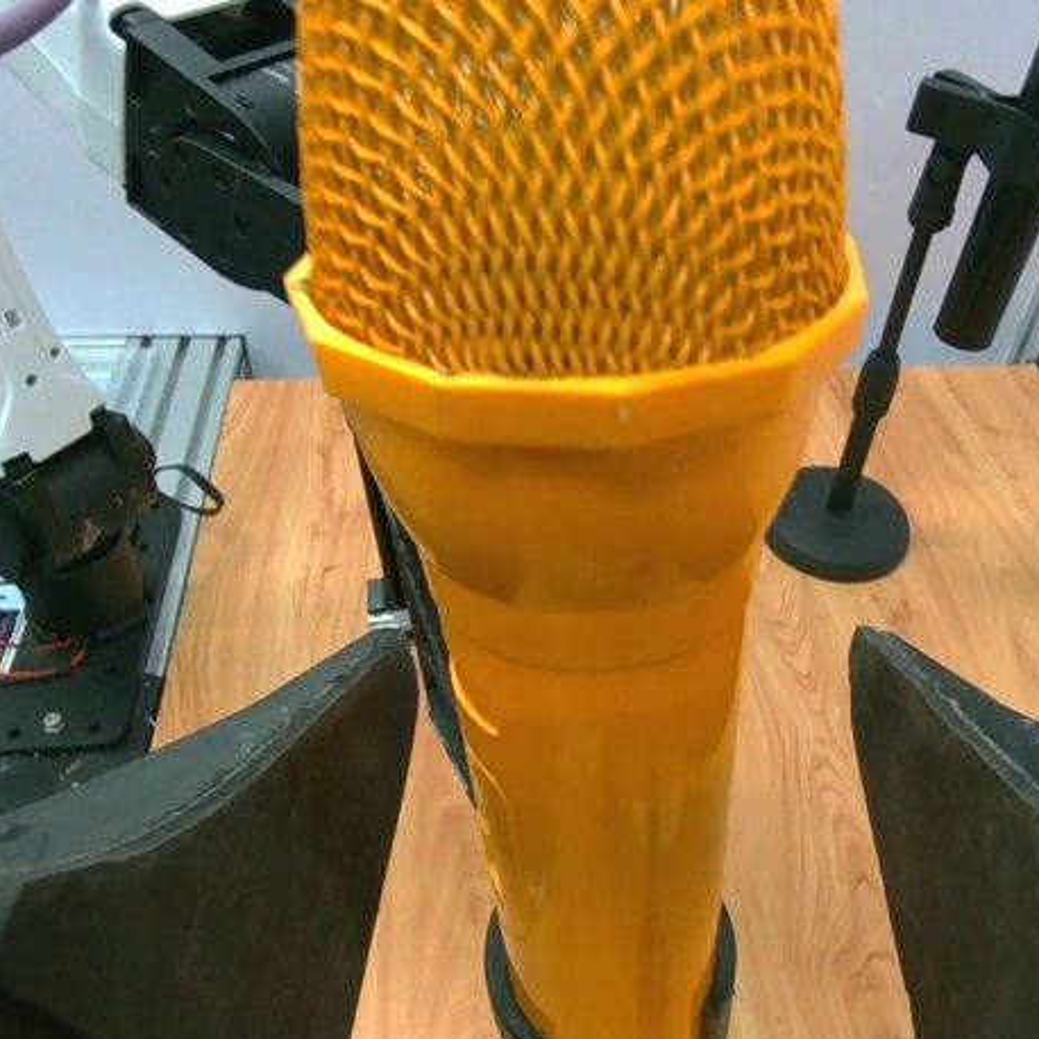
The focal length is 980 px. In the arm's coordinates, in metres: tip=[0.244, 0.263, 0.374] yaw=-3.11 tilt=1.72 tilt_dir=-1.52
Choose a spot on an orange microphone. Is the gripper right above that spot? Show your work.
Orange microphone: pixel (581, 282)
Where the gripper would land: below the image
Offset right in the image ≈ -0.008 m
Offset up in the image ≈ -0.033 m, after correcting for the viewing angle (in raw pixels, the point is above the landing spot)
Image right, in the arm's axes = (cos(yaw), sin(yaw)) = (cos(-3.11), sin(-3.11)) = (-1.000, -0.032)
Image up, in the arm's axes = (-sin(yaw), cos(yaw)) = (0.032, -1.000)
Move = offset right × image right + offset up × image up = -0.008 × (-1.000, -0.032) + (-0.033) × (0.032, -1.000) = (0.007, 0.033) m
New position = tip + move = (0.244, 0.263) + (0.007, 0.033) = (0.251, 0.296) m
Distance to move = √(0.007² + 0.033²) = 0.034 m
Lined up (within 0.02 m)? 0.034 ≥ 0.02, so no
